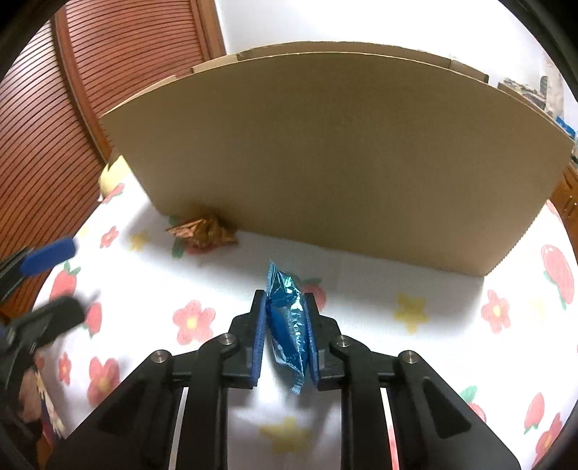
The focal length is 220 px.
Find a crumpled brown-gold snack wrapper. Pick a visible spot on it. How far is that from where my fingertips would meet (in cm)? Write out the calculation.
Where the fingertips would meet: at (284, 301), depth ≈ 12.9 cm
Crumpled brown-gold snack wrapper: at (204, 231), depth ≈ 16.9 cm
Ahead = object depth - fingertip depth = 16.9 - 12.9 = 4.0 cm
Right of the fingertips ≈ -6.3 cm
Down from the fingertips ≈ -4.3 cm
Total distance = √(ahead² + right² + down²) = √(4.0² + (-6.3)² + (-4.3)²) = 8.6 cm
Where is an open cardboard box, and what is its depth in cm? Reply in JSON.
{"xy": [332, 159], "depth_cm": 9.8}
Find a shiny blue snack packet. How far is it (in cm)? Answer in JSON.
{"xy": [287, 318], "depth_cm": 10.0}
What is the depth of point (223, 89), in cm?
8.1
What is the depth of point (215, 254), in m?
0.172
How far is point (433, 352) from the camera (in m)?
0.100
